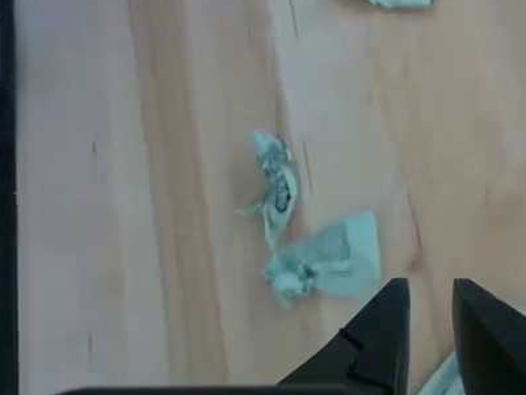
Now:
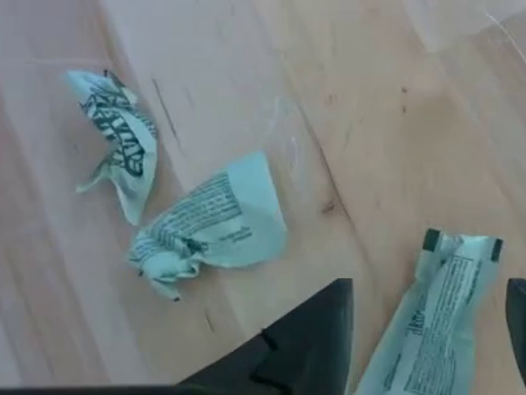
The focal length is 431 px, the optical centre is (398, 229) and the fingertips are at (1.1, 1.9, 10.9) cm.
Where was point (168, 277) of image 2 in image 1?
[289, 292]
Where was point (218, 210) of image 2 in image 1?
[334, 250]
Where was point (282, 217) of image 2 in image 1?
[379, 265]
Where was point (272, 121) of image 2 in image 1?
[384, 190]
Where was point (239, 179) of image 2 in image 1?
[353, 229]
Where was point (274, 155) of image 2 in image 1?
[381, 216]
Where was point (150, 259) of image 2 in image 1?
[280, 276]
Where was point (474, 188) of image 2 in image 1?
out of view
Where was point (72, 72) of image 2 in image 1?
[256, 132]
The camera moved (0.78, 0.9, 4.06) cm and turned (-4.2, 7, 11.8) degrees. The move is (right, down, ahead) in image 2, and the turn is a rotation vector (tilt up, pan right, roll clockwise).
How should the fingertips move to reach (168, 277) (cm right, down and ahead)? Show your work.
In image 1: (289, 292)
Lens distortion: small
Corrected for the turn = (289, 292) rotated by (4.2, -7, -11.8) degrees = (245, 289)
Disparity in x = 245 - 168 = 77 px
Pixels from centre = 245 - 398 = -153 px
Depth = (focal length * move right - pixels from centre * move ahead) / disparity = (431 * 0.78 - (-153) * 4.06) / 77 = (336.18 - (-621.18)) / 77 = 957.36 / 77 = 12.4 cm
Right of the camera = (x - centre x) * depth / focal length = (168 - 398) * 12.4 / 431 = -6.6 cm
Down from the camera = (y - centre y) * depth / focal length = (277 - 229) * 12.4 / 431 = 1.4 cm
Offset = (right, down, depth) - fingertips = (-6.6, 1.4, 12.4) - (1.1, 1.9, 10.9) = (-7.7, -0.5, 1.5) cm
Between the fingers? no
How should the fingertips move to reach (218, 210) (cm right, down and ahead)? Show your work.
In image 1: (334, 250)
Lens distortion: small
Corrected for the turn = (334, 250) rotated by (4.2, -7, -11.8) degrees = (282, 237)
Disparity in x = 282 - 218 = 64 px
Pixels from centre = 282 - 398 = -116 px
Depth = (focal length * move right - pixels from centre * move ahead) / disparity = (431 * 0.78 - (-116) * 4.06) / 64 = (336.18 - (-470.96)) / 64 = 807.14 / 64 = 12.6 cm
Right of the camera = (x - centre x) * depth / focal length = (218 - 398) * 12.6 / 431 = -5.3 cm
Down from the camera = (y - centre y) * depth / focal length = (210 - 229) * 12.6 / 431 = -0.6 cm
Offset = (right, down, depth) - fingertips = (-5.3, -0.6, 12.6) - (1.1, 1.9, 10.9) = (-6.4, -2.5, 1.7) cm
Between the fingers? no
